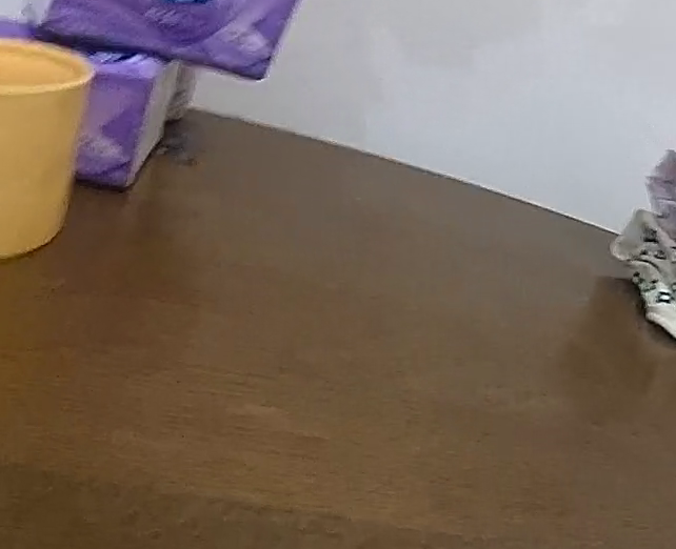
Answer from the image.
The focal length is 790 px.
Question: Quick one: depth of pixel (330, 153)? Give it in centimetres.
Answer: approximately 61.3 centimetres

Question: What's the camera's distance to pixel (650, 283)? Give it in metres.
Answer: approximately 0.533 metres

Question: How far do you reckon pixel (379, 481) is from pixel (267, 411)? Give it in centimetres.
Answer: approximately 4.9 centimetres

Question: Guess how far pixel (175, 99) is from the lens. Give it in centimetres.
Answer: approximately 53.7 centimetres

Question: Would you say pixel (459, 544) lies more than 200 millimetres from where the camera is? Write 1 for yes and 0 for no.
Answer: 1

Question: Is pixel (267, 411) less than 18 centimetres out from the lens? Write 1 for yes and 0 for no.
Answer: 0

